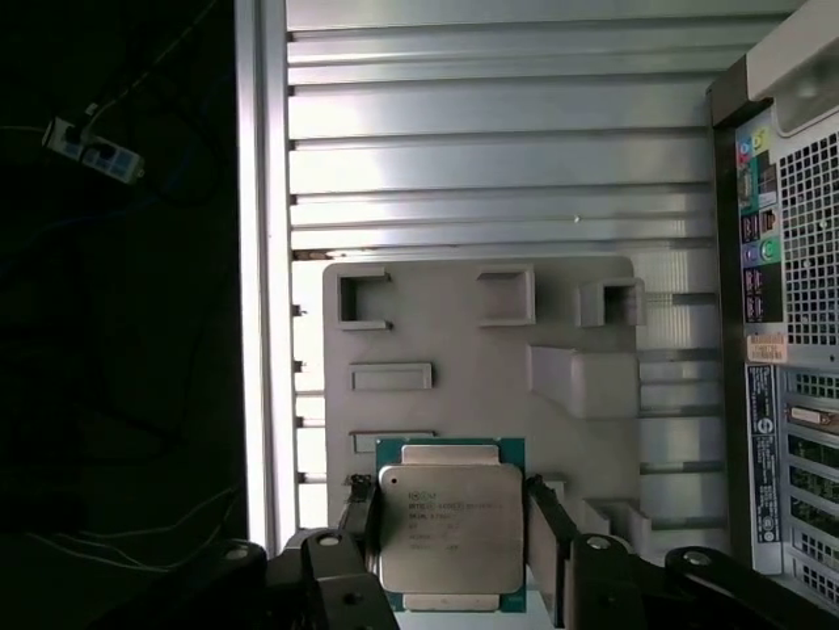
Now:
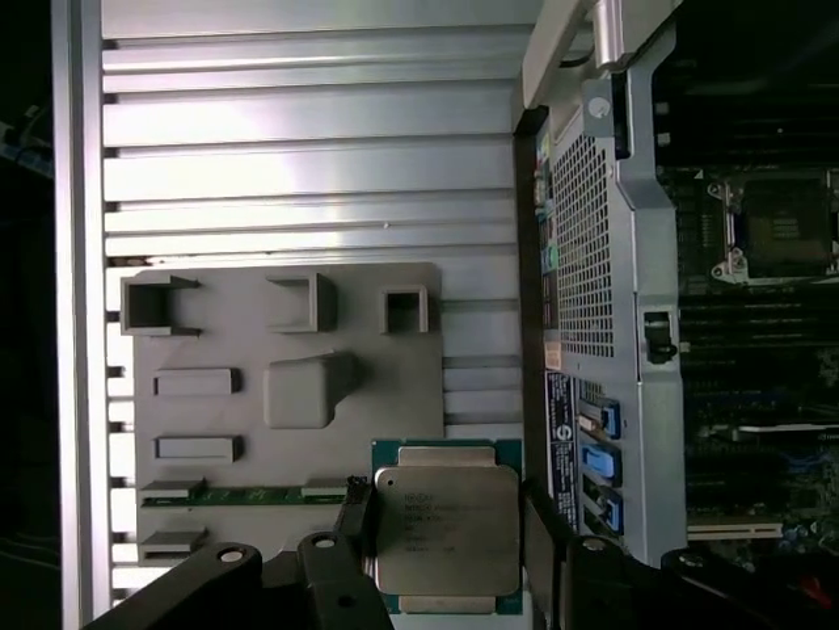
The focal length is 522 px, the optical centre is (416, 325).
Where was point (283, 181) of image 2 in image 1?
[469, 174]
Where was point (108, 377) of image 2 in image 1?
[294, 371]
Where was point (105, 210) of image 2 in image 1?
[290, 203]
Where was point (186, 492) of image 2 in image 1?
hidden
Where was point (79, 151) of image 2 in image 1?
[263, 143]
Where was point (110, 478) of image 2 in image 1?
[297, 473]
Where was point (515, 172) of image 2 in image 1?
[715, 166]
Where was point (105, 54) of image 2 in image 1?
[290, 46]
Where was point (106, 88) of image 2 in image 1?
[292, 80]
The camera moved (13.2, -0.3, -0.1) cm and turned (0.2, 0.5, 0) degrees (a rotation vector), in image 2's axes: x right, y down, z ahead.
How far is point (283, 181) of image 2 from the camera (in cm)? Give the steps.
Same point in image 1: (469, 174)
Lens distortion: small
Corrected for the turn = (469, 174) rotated by (-0.2, -0.5, 0) degrees = (464, 176)
Disparity in x = 464 - 283 = 181 px
Pixels from centre = 464 - 416 = 48 px
Depth = (focal length * move right - pixels from centre * move ahead) / disparity = (522 * 13.2 - 48 * (-0.1)) / 181 = (6890.4 - (-4.8)) / 181 = 6895.2 / 181 = 38.1 cm
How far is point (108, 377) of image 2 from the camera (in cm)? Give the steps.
Same point in image 1: (294, 371)
Lens distortion: small
Corrected for the turn = (294, 371) rotated by (-0.2, -0.5, 0) degrees = (289, 373)
Disparity in x = 289 - 108 = 181 px
Pixels from centre = 289 - 416 = -127 px
Depth = (focal length * move right - pixels from centre * move ahead) / disparity = (522 * 13.2 - (-127) * (-0.1)) / 181 = (6890.4 - 12.7) / 181 = 6877.7 / 181 = 38.0 cm
